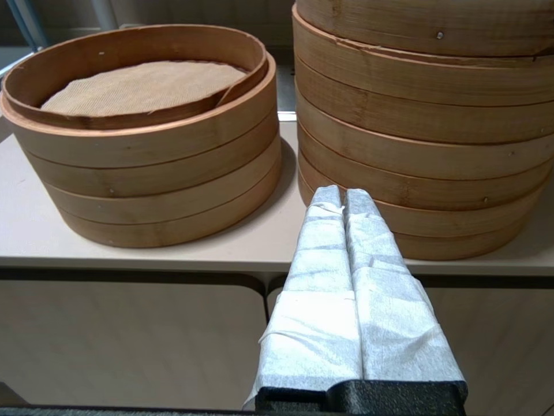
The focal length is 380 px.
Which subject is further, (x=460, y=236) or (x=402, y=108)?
(x=460, y=236)

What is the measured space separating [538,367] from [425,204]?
13.37 inches

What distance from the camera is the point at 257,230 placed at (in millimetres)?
420

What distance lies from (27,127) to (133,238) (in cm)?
13.8

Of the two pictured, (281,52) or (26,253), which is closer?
(26,253)

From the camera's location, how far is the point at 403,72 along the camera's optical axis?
25.8cm

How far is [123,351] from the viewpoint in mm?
535

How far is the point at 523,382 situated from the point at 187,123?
0.56 metres

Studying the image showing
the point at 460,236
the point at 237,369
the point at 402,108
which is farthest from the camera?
the point at 237,369

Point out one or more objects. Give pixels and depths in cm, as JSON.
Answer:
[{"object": "pale liner", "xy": [135, 86], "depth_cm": 47.4}]

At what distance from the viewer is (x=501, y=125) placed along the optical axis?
0.26 m

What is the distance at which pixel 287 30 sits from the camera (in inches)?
35.15

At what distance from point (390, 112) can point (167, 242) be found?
265mm

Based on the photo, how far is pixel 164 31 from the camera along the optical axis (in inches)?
20.68

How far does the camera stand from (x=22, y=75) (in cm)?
42.7

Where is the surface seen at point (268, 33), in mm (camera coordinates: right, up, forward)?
(-18, 414, 898)

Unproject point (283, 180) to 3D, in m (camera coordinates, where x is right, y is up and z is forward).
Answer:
(0.009, 0.035, 0.478)

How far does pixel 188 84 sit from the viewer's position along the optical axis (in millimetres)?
472
